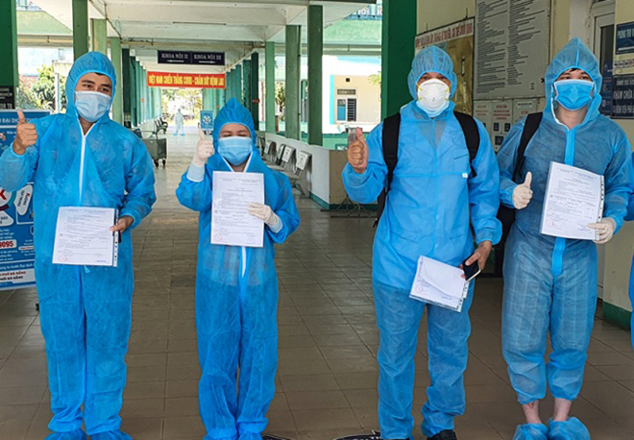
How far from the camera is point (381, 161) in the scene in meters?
3.42

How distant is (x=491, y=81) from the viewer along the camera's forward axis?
7.46 metres

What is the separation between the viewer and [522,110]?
22.3 ft

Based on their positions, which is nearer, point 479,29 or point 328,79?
point 479,29

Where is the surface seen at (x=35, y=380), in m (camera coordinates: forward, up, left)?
(4.68, -0.97, 1.70)

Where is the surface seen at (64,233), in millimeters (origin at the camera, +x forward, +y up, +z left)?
(3422, -62, 1113)

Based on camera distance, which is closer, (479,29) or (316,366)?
(316,366)

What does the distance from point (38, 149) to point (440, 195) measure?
1806 mm

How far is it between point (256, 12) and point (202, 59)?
11.4 m

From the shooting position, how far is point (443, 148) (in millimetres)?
3408

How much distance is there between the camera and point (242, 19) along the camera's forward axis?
19.1 m

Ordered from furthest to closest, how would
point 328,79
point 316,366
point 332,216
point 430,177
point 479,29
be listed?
point 328,79
point 332,216
point 479,29
point 316,366
point 430,177

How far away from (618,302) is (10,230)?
4822 mm

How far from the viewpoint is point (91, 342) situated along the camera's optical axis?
3.56 meters

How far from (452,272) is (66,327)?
175 cm

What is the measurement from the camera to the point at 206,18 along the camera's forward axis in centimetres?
1928

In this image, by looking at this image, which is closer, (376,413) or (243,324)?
(243,324)

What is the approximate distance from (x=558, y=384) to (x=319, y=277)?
14.1 ft

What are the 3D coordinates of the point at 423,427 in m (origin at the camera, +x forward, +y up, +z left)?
(3.76, -1.01, -0.51)

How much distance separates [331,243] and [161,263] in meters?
2.31

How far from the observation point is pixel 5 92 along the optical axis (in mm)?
9148

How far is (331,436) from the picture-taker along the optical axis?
3.86m

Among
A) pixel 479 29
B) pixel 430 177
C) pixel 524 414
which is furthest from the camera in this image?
pixel 479 29
